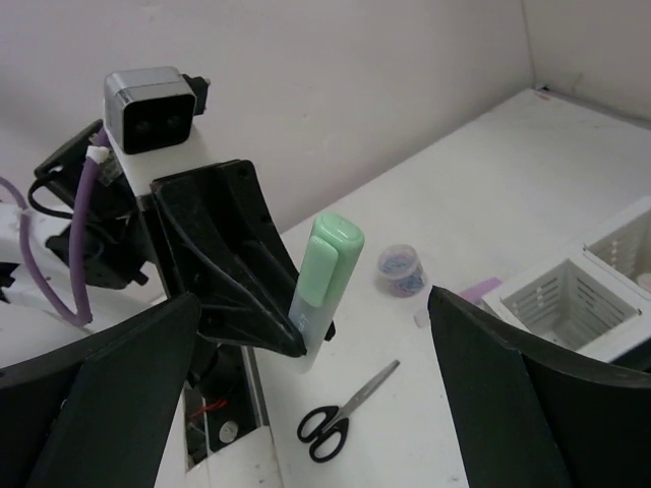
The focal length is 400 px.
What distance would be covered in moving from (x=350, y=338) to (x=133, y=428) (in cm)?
49.0

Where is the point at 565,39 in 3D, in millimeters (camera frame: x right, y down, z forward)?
(421, -368, 703)

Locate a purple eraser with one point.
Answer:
(478,293)

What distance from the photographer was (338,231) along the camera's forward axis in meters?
0.167

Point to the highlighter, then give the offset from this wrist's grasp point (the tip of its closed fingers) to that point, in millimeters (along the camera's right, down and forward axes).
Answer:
[326, 266], offset (5, -11, 24)

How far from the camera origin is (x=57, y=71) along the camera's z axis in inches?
23.85

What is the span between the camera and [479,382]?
0.100 meters

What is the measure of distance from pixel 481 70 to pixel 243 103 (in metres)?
0.475

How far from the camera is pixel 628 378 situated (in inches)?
2.59

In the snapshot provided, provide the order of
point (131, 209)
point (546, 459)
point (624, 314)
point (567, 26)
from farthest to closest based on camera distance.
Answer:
1. point (567, 26)
2. point (624, 314)
3. point (131, 209)
4. point (546, 459)

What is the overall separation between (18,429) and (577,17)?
0.856 meters

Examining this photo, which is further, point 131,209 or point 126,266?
point 126,266

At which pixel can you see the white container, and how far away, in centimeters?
(570,294), 39.8 centimeters

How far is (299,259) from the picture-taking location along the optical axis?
0.745 meters

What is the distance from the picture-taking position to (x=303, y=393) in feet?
1.792

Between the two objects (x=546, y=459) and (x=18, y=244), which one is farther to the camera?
(x=18, y=244)

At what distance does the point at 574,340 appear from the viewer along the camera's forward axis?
1.407 ft

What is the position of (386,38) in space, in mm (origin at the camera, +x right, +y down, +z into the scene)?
(105, -374, 714)

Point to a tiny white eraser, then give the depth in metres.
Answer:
(420, 318), 0.543 metres

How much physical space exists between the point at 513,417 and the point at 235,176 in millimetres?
205

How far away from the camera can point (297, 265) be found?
734mm
